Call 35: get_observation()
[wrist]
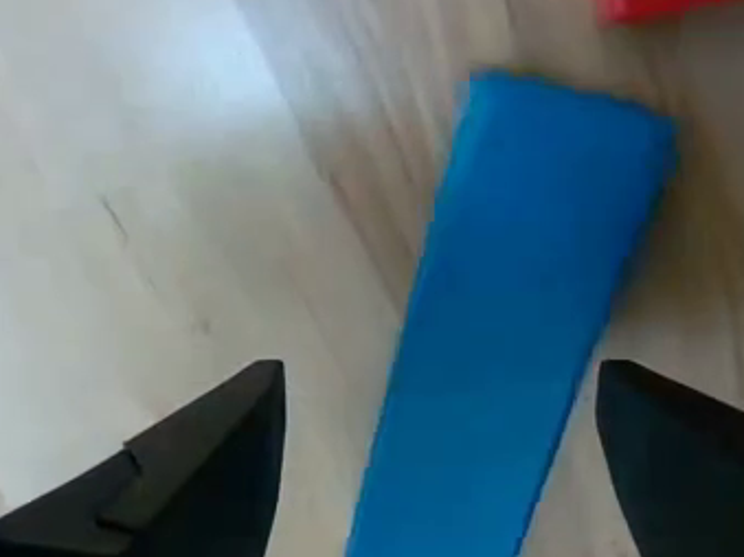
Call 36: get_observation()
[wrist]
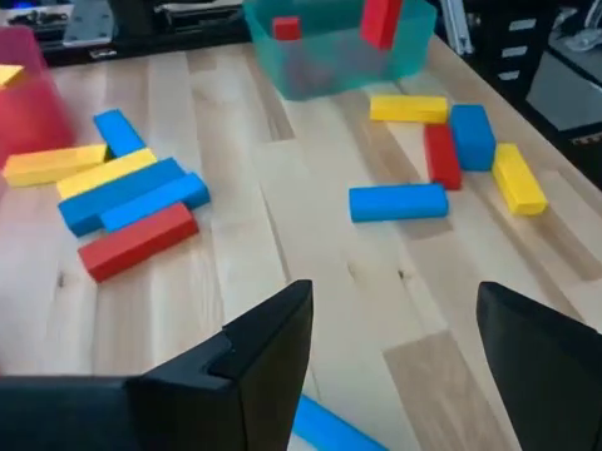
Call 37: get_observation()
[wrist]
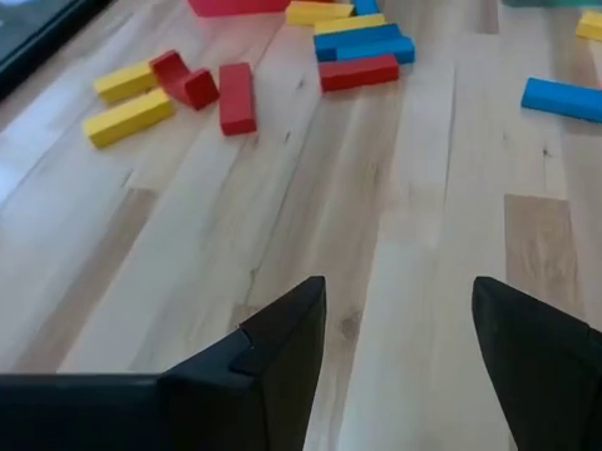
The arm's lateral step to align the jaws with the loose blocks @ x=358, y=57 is 1.4 centimeters to the left.
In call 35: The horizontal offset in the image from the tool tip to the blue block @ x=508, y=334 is 1.1 centimeters to the right.
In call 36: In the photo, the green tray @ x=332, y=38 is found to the left of the gripper.
